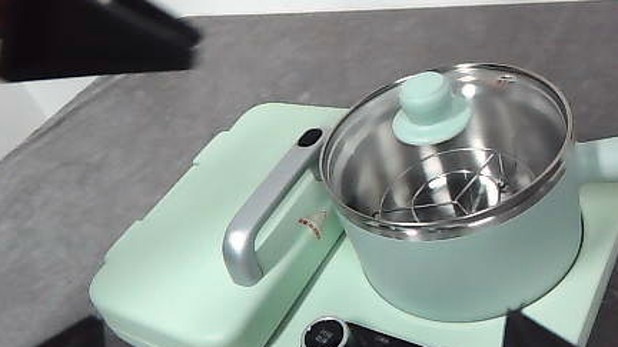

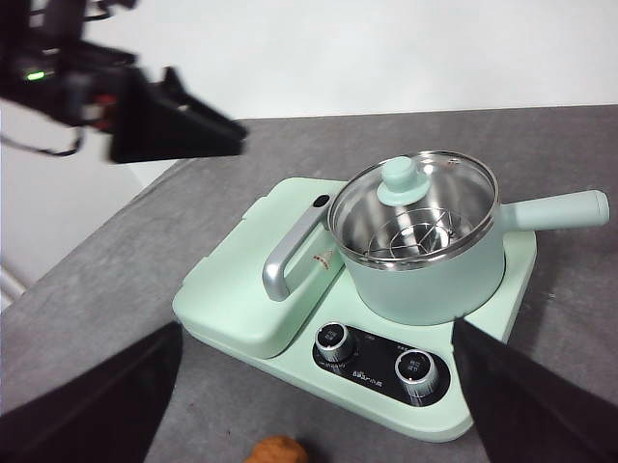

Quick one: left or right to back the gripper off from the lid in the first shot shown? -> left
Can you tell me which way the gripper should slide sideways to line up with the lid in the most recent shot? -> right
